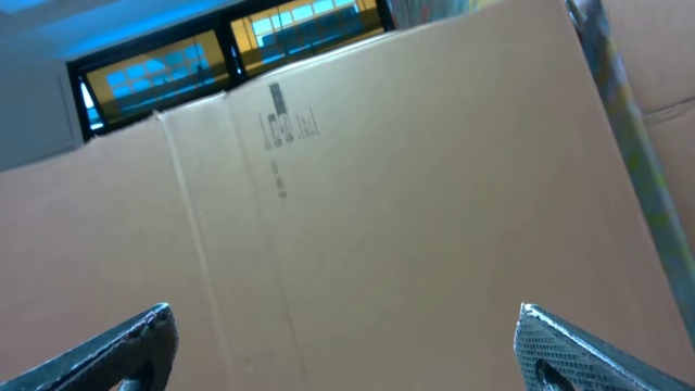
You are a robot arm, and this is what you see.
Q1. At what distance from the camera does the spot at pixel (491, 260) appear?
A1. 24.8 in.

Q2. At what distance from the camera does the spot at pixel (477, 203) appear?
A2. 25.1 in.

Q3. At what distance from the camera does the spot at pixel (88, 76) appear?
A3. 103.4 in.

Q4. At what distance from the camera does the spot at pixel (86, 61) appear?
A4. 102.6 in.

